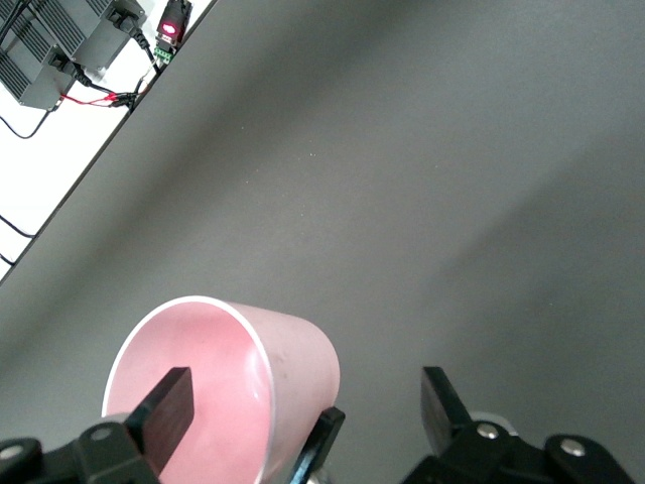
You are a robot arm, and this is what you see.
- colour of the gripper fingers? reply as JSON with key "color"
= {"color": "black"}
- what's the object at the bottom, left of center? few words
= a cup lying tilted
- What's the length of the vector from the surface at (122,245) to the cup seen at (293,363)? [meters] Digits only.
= 0.583
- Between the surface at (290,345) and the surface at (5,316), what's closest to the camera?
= surface at (290,345)
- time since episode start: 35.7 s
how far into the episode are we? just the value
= 35.7 s
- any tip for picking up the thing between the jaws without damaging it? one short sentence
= Grip it gently by the wall and avoid squeezing hard enough to deform or crack it.
